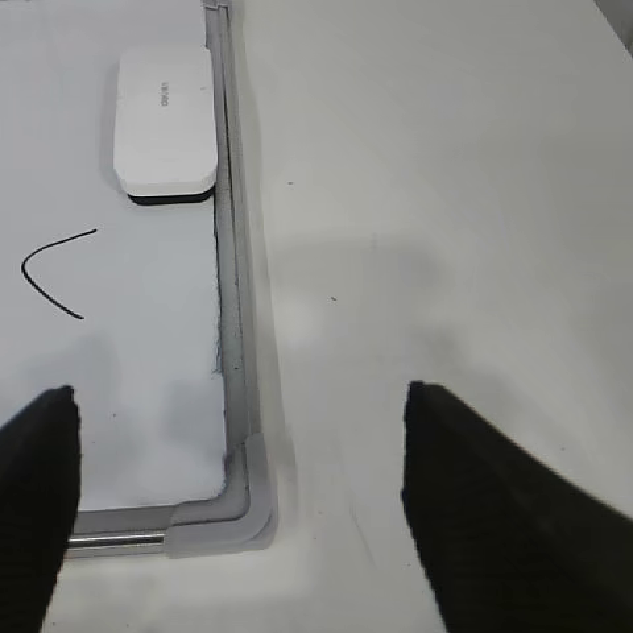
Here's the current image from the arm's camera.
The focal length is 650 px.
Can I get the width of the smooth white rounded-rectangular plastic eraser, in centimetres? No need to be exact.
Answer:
Approximately 6 centimeters
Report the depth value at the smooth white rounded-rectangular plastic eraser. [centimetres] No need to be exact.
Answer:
Approximately 39 centimeters
